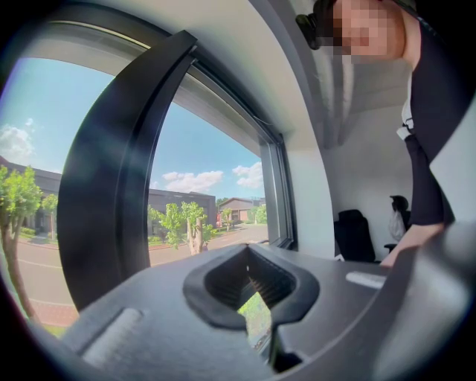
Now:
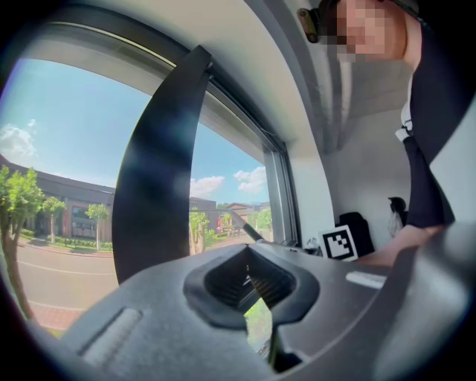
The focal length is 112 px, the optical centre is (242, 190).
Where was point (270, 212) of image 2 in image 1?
[265, 207]
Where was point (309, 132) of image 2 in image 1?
[309, 124]
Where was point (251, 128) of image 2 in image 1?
[244, 118]
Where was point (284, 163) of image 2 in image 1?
[280, 155]
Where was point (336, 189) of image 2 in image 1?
[336, 185]
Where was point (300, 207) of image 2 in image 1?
[296, 203]
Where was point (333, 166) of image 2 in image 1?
[333, 161]
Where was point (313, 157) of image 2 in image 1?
[312, 151]
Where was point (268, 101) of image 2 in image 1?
[264, 89]
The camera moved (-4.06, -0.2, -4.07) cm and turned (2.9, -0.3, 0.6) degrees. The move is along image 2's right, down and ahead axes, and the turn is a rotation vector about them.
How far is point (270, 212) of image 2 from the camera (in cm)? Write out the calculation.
Match in image 1: (265, 207)
Lens distortion: small
Corrected for the turn = (265, 207) rotated by (-2.9, 0.3, -0.6) degrees = (266, 213)
Parallax in x = 266 - 270 = -4 px, too small to triangulate
Depth ≈ 80.5 cm
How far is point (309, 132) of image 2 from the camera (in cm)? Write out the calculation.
Match in image 1: (309, 124)
Lens distortion: too large to triangulate
Depth ≈ 77.4 cm
